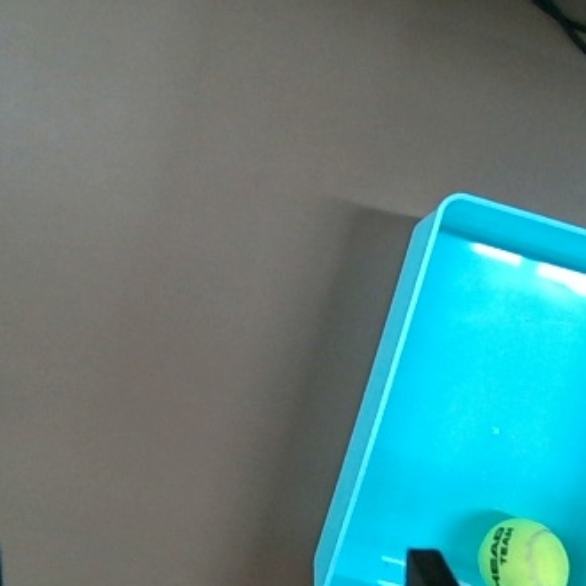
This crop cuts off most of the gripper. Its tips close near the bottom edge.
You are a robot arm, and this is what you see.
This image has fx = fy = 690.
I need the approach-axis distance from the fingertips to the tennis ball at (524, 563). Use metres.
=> Still 0.314 metres.
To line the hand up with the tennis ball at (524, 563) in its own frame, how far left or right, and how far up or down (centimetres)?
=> The gripper should go 21.0 centimetres right and 16.0 centimetres down.
